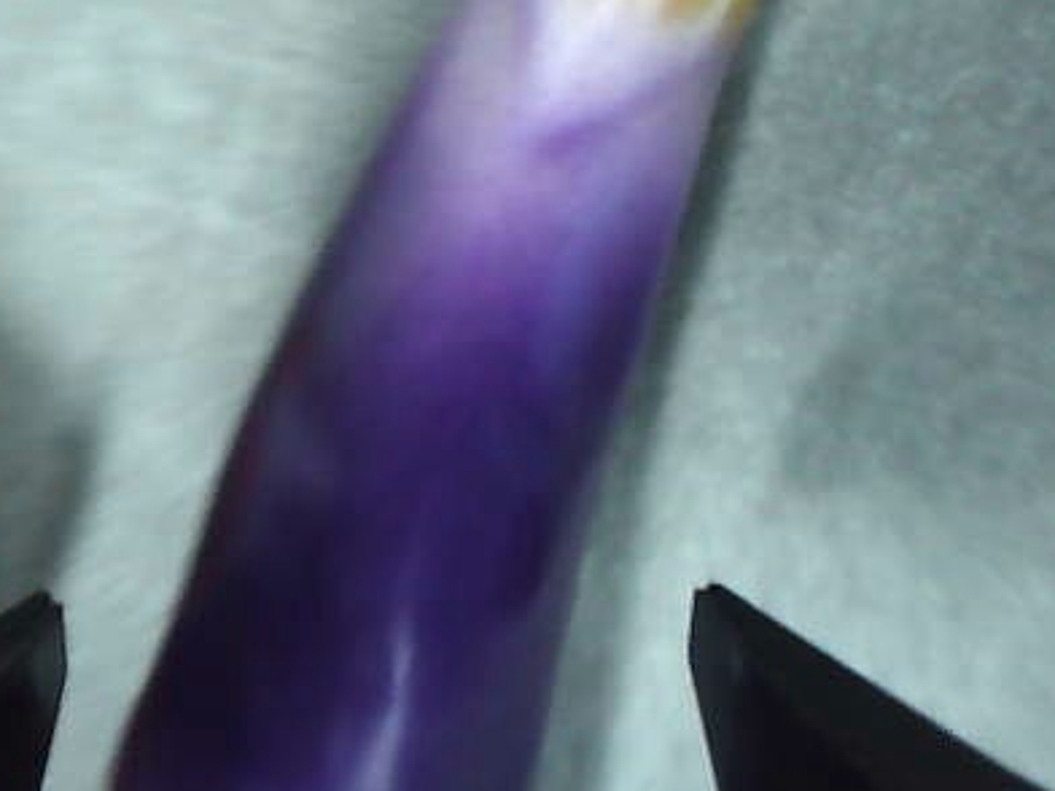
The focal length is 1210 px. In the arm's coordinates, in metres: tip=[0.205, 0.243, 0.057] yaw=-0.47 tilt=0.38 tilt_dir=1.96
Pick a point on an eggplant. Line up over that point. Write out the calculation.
Eggplant: pixel (437, 477)
Spot straight below the gripper: (386, 629)
Error right in the picture: about 0.008 m
Error up in the picture: about 0.019 m
Picture right, in the arm's axes = (cos(yaw), sin(yaw)) = (cos(-0.47), sin(-0.47)) = (0.892, -0.453)
Picture up, in the arm's axes = (-sin(yaw), cos(yaw)) = (0.453, 0.892)
Move = error right * picture right + error up * picture up = 0.008 * (0.892, -0.453) + 0.019 * (0.453, 0.892) = (0.016, 0.013) m
Goal = tip + move = (0.205, 0.243) + (0.016, 0.013) = (0.221, 0.256) m
Length of the move = sqrt(0.016^2 + 0.013^2) = 0.021 m
Lined up already (within 0.02 m)? 0.021 >= 0.02, so no
